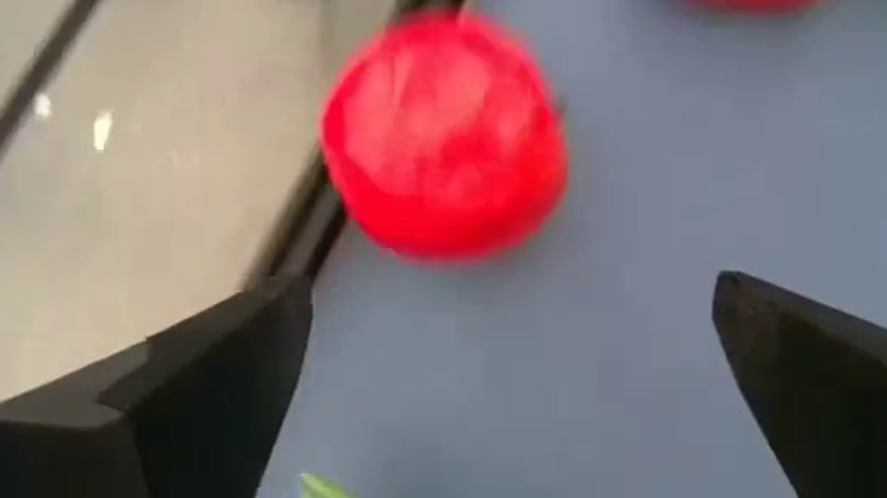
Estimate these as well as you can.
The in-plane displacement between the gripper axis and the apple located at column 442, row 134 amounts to 2 cm to the left and 2 cm up.
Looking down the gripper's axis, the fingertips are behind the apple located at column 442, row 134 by 6 cm.
